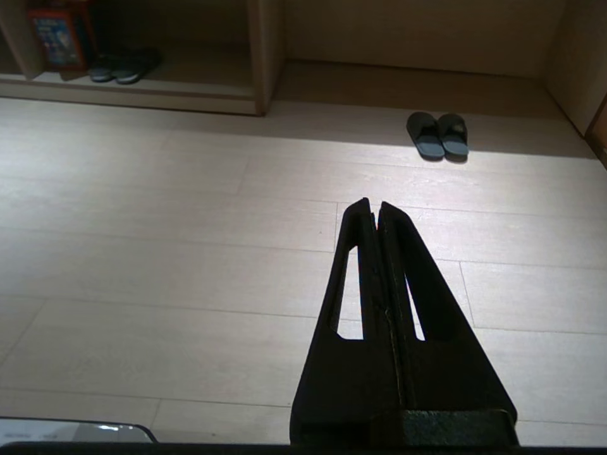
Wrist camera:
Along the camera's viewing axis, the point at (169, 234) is 1.07 meters out.
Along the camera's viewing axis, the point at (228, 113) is 1.51 meters out.
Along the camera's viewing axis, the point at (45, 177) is 1.24 meters out.
